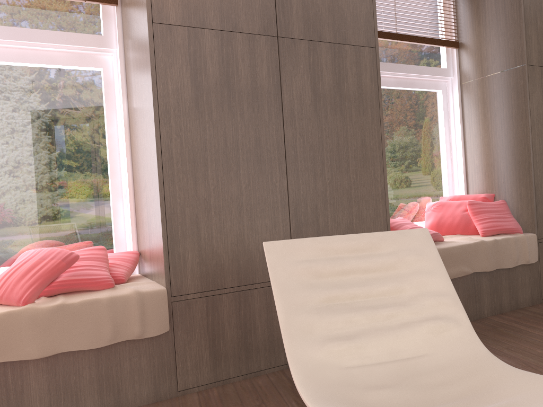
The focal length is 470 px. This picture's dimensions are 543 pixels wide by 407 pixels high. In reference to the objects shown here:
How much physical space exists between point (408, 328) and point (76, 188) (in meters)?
2.02

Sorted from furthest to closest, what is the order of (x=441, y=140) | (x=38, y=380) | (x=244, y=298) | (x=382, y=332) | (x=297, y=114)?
(x=441, y=140), (x=297, y=114), (x=244, y=298), (x=38, y=380), (x=382, y=332)

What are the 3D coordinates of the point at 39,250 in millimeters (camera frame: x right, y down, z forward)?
(-1132, 229, 2294)

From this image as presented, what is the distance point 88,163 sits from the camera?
2.78 metres

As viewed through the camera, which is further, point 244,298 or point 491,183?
point 491,183

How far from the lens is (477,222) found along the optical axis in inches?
140

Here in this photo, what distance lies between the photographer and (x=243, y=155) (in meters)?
2.45

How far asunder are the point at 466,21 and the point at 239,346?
328cm

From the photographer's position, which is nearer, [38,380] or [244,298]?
[38,380]

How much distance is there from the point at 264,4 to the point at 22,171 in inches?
63.9

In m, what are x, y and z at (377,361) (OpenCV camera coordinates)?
(0.36, 0.53, 1.59)

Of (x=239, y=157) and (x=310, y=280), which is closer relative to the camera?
(x=310, y=280)

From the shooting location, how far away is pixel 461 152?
13.3 ft

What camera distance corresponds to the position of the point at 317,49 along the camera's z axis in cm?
268

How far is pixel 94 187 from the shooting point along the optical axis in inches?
110

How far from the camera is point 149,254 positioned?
2.52 m

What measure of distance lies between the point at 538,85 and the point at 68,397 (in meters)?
3.74

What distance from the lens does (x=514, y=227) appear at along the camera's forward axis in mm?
3508

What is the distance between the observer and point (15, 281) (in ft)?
6.82

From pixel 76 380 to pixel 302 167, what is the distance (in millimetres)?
1519

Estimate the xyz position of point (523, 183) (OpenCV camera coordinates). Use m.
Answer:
(1.93, -0.15, 3.60)

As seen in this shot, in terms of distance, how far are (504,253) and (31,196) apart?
3.11 metres

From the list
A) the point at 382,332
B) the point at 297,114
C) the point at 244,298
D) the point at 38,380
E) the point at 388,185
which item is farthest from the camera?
the point at 388,185
